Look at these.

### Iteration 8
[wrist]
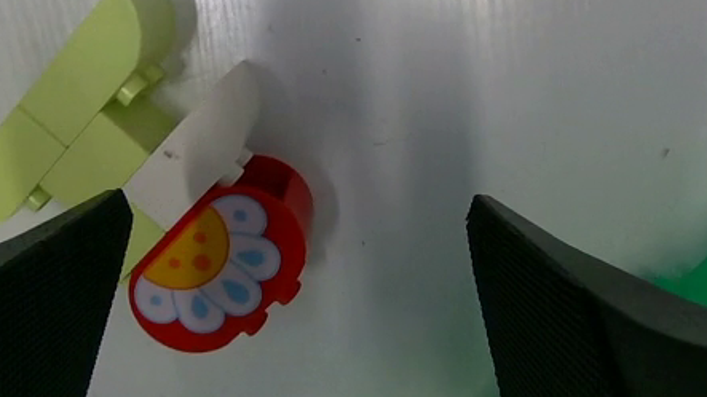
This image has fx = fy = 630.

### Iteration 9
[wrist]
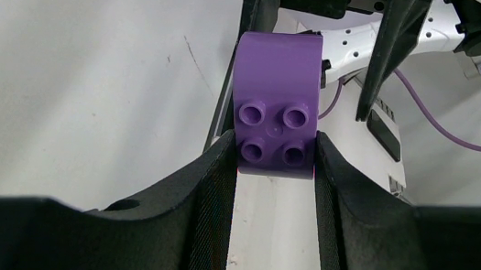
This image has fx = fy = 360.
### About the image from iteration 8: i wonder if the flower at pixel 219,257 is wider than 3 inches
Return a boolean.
false

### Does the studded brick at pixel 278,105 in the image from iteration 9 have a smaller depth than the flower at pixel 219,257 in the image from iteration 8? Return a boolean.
true

